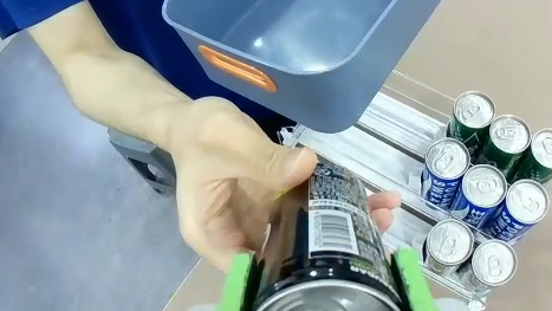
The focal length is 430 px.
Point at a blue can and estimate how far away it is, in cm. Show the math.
Position in the image: (447, 157)
Endpoints: (425, 163), (461, 179)
Size in pixels = sqrt((461 - 425)^2 + (179 - 163)^2) = 39 px
Actual size ≈ 4.5 cm
Distance = focal length * actual size / size in pixels = 430 * 4.5 / 39 = 49.6 cm
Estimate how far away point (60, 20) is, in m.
0.366
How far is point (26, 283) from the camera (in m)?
1.565
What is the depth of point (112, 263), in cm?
157.2
